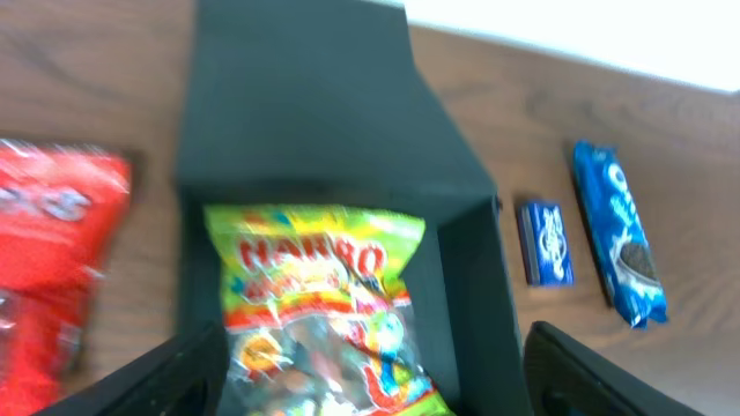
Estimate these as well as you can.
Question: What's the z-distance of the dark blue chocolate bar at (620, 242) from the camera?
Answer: 36 centimeters

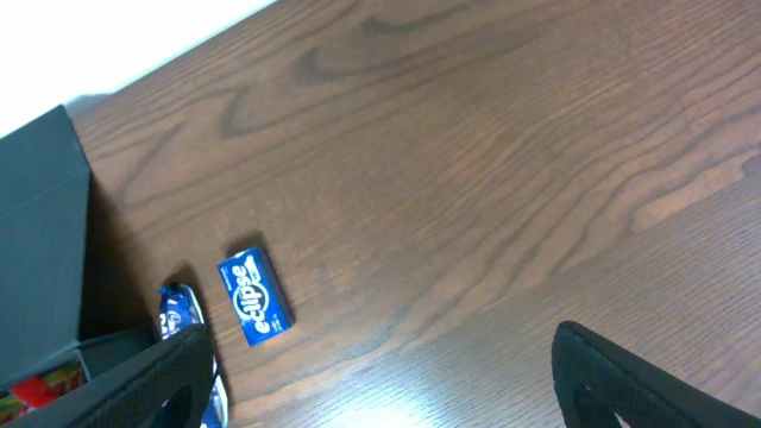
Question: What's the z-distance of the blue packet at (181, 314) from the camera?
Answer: 34 centimeters

